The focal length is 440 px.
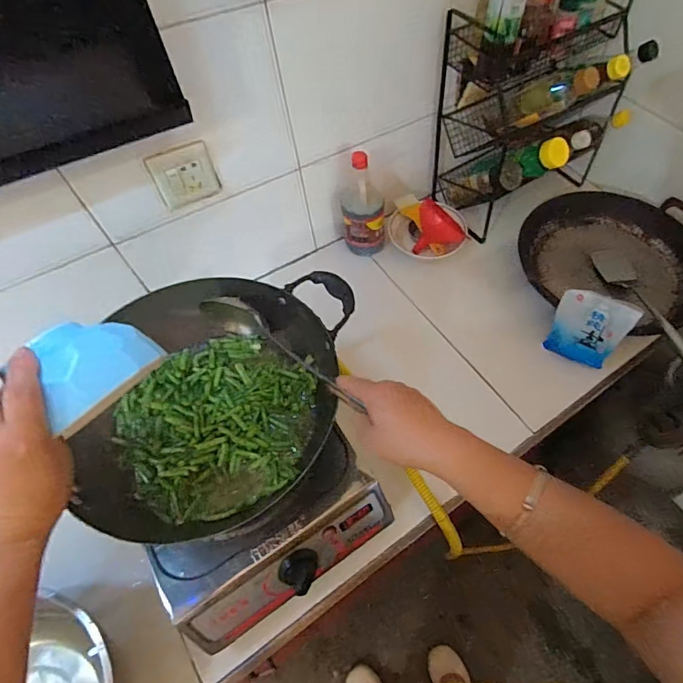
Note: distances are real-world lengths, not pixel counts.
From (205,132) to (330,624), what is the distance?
125.1 centimetres

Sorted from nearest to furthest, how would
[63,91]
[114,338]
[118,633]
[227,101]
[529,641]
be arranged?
[114,338] < [63,91] < [118,633] < [227,101] < [529,641]

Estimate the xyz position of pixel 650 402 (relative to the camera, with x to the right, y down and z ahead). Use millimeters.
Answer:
(719, 143, 926)

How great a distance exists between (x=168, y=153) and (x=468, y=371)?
0.59 metres

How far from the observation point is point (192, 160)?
2.356ft

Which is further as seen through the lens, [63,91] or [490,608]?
[490,608]

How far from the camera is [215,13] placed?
0.60 metres

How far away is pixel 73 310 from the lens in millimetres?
841

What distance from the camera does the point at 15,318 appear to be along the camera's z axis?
31.68 inches

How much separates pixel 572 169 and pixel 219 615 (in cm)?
118.9

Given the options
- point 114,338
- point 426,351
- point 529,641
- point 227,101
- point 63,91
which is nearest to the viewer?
point 114,338

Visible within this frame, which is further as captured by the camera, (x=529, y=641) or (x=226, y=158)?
(x=529, y=641)

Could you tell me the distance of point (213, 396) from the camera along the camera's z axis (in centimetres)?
63.1

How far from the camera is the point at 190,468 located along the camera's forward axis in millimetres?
575

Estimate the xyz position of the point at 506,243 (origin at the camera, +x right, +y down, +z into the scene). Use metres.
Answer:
(0.358, -0.210, 0.913)

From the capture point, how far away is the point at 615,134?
92.1 centimetres

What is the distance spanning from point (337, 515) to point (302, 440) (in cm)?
11.6

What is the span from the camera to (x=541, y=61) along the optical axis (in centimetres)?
79.5

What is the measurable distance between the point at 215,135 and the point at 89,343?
1.461ft

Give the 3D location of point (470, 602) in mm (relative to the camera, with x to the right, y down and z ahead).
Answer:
(366, 737, 1172)

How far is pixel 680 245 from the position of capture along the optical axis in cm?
87.4

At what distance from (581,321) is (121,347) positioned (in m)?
0.68
